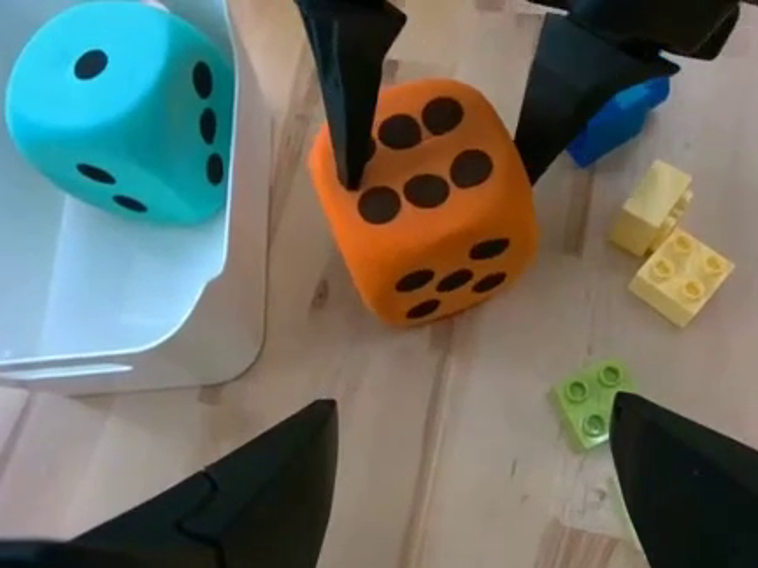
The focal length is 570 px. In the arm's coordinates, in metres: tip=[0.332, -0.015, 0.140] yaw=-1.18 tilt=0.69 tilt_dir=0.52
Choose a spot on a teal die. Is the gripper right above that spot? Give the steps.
Teal die: pixel (121, 106)
Going straight down, the gripper lands at: (486, 478)
Offset right in the picture ≈ -0.149 m
Offset up in the picture ≈ 0.149 m
Picture right, in the arm's axes = (cos(yaw), sin(yaw)) = (cos(-1.18), sin(-1.18)) = (0.381, -0.925)
Picture up, in the arm's axes = (-sin(yaw), cos(yaw)) = (0.925, 0.381)
Move = offset right × picture right + offset up × picture up = -0.149 × (0.381, -0.925) + 0.149 × (0.925, 0.381) = (0.081, 0.195) m
Target = tip + move = (0.332, -0.015) + (0.081, 0.195) = (0.413, 0.180) m
Length of the move = √(0.081² + 0.195²) = 0.211 m
Lined up (within 0.02 m)? 0.211 ≥ 0.02, so no
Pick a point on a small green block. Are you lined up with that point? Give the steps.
Small green block: pixel (595, 395)
Going straight down, the gripper lands at: (486, 478)
Offset right in the picture ≈ 0.048 m
Offset up in the picture ≈ 0.032 m
Picture right, in the arm's axes = (cos(yaw), sin(yaw)) = (cos(-1.18), sin(-1.18)) = (0.381, -0.925)
Picture up, in the arm's axes = (-sin(yaw), cos(yaw)) = (0.925, 0.381)
Move = offset right × picture right + offset up × picture up = 0.048 × (0.381, -0.925) + 0.032 × (0.925, 0.381) = (0.048, -0.032) m
Target = tip + move = (0.332, -0.015) + (0.048, -0.032) = (0.380, -0.047) m
Length of the move = √(0.048² + (-0.032)²) = 0.058 m
Lined up (within 0.02 m)? 0.058 ≥ 0.02, so no
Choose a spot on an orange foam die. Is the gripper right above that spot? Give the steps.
Orange foam die: pixel (429, 200)
Going straight down, the gripper lands at: (486, 478)
Offset right in the picture ≈ -0.016 m
Offset up in the picture ≈ 0.097 m
Picture right, in the arm's axes = (cos(yaw), sin(yaw)) = (cos(-1.18), sin(-1.18)) = (0.381, -0.925)
Picture up, in the arm's axes = (-sin(yaw), cos(yaw)) = (0.925, 0.381)
Move = offset right × picture right + offset up × picture up = -0.016 × (0.381, -0.925) + 0.097 × (0.925, 0.381) = (0.084, 0.052) m
Target = tip + move = (0.332, -0.015) + (0.084, 0.052) = (0.416, 0.037) m
Length of the move = √(0.084² + 0.052²) = 0.099 m
Lined up (within 0.02 m)? 0.099 ≥ 0.02, so no
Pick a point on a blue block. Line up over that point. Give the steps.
Blue block: pixel (620, 114)
Going straight down, the gripper lands at: (486, 478)
Offset right in the picture ≈ 0.072 m
Offset up in the picture ≈ 0.168 m
Picture right, in the arm's axes = (cos(yaw), sin(yaw)) = (cos(-1.18), sin(-1.18)) = (0.381, -0.925)
Picture up, in the arm's axes = (-sin(yaw), cos(yaw)) = (0.925, 0.381)
Move = offset right × picture right + offset up × picture up = 0.072 × (0.381, -0.925) + 0.168 × (0.925, 0.381) = (0.183, -0.003) m
Target = tip + move = (0.332, -0.015) + (0.183, -0.003) = (0.515, -0.018) m
Length of the move = √(0.183² + (-0.003)²) = 0.183 m
Lined up already (within 0.02 m)? 0.183 ≥ 0.02, so no
